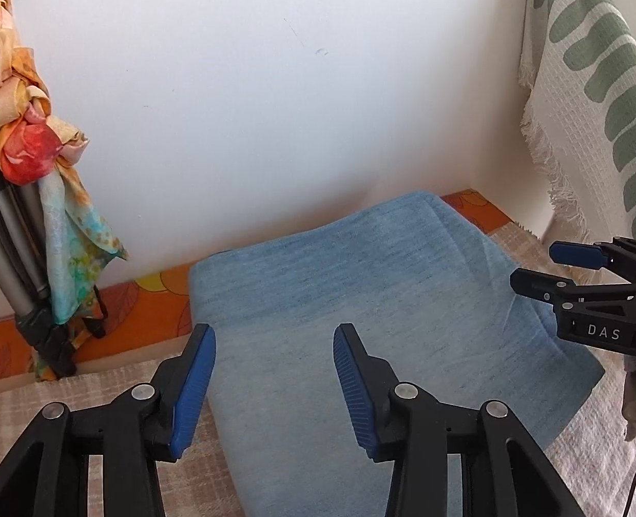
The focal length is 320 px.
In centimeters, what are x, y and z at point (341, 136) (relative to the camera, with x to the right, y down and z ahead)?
(2.3, -10.8, 26.7)

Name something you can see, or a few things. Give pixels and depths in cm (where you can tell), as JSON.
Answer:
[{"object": "white wall", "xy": [255, 88], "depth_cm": 20.4}, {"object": "patterned orange scarf", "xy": [8, 78]}, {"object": "pants", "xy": [332, 319]}]

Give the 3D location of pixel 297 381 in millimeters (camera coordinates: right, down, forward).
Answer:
(-10, 71, 174)

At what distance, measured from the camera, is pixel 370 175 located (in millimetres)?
315

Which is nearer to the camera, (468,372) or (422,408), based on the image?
(422,408)

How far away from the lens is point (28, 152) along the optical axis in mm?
96

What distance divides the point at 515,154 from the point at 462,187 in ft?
0.447

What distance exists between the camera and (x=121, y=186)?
0.199m

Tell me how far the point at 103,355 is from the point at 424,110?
37.4 centimetres

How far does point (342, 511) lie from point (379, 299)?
0.454ft

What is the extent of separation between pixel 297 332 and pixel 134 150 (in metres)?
0.171

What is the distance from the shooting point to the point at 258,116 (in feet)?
0.722

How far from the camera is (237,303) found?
0.210 metres

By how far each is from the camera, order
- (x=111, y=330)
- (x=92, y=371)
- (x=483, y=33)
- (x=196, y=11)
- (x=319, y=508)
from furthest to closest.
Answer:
(x=483, y=33)
(x=111, y=330)
(x=92, y=371)
(x=196, y=11)
(x=319, y=508)

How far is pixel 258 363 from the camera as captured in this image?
0.180 metres

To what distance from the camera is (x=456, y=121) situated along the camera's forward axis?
322mm

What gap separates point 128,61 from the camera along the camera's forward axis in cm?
14.6

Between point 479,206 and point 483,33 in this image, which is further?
point 479,206
